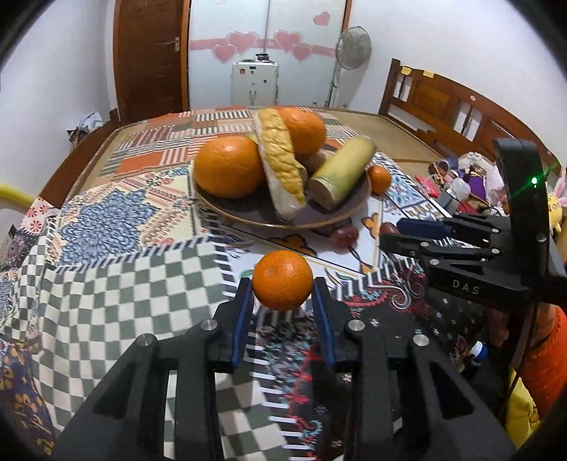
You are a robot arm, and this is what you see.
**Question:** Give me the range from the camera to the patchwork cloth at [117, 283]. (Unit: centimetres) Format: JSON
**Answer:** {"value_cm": 13.6}

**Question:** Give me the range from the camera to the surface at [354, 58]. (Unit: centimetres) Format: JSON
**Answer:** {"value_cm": 129.8}

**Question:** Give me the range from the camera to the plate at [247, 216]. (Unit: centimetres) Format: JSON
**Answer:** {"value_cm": 18.1}

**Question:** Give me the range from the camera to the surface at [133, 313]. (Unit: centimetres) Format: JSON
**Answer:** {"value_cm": 12.2}

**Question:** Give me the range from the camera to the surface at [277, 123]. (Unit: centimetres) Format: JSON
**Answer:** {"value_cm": 16.0}

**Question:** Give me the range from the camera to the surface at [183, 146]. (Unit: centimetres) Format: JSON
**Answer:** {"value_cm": 70.4}

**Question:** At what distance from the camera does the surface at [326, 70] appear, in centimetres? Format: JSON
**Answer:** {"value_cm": 175.9}

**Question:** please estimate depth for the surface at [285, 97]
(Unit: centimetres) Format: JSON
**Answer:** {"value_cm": 188.8}

